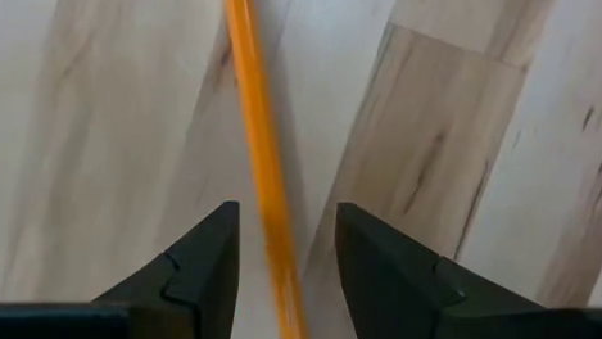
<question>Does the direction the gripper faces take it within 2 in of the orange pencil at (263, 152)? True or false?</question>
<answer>True</answer>
